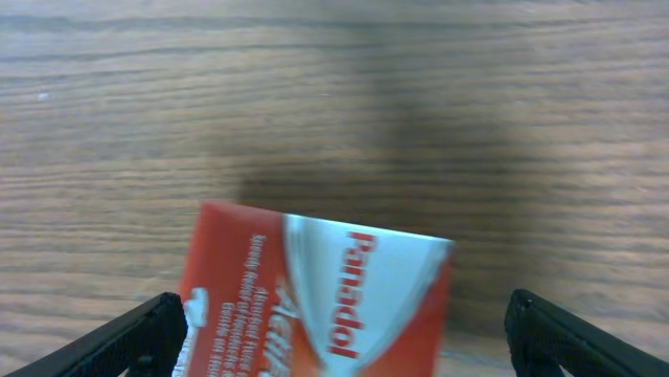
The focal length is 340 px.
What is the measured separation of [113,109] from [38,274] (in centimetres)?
8.8

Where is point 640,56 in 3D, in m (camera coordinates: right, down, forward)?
(0.125, -0.054, 0.138)

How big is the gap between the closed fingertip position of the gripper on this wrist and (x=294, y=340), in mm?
20

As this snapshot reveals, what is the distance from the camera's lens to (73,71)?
0.609 ft

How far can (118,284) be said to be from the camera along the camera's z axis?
0.499ft

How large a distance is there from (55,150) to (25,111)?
34 mm

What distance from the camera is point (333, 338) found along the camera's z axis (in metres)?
0.103

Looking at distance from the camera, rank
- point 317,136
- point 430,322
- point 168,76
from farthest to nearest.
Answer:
point 168,76
point 317,136
point 430,322

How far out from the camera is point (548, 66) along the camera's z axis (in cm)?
14.3

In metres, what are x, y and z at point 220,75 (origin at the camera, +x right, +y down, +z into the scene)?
(-0.058, -0.056, 0.169)

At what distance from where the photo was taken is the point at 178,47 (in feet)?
0.583

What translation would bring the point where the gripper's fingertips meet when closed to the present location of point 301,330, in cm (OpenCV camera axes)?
(-1.0, 1.0, 1.0)

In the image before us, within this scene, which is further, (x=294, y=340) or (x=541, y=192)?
(x=541, y=192)

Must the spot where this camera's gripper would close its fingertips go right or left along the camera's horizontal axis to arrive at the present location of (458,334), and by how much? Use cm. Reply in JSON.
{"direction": "right", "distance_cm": 4.6}

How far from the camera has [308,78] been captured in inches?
6.33

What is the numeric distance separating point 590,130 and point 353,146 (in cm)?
9.5

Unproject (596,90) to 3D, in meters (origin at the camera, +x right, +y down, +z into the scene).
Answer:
(0.107, -0.040, 0.138)

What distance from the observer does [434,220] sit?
0.137m

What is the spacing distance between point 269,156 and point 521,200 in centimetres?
10.7

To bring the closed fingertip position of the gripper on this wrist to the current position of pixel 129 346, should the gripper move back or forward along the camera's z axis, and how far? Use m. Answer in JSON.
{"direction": "back", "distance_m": 0.025}

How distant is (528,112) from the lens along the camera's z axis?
14.0cm

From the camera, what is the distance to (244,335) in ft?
0.351

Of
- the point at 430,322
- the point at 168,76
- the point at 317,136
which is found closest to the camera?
the point at 430,322

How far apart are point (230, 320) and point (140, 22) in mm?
172

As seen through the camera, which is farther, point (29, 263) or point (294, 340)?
point (29, 263)

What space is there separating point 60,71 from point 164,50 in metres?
0.064

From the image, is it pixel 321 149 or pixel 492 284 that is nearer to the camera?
pixel 492 284
